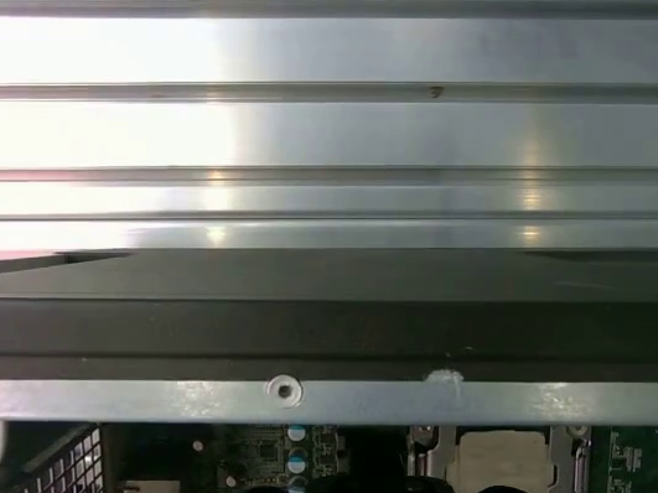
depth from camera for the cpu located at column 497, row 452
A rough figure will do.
Around 22 cm
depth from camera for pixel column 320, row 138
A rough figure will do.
Around 25 cm
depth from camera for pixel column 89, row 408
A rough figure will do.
Around 7 cm
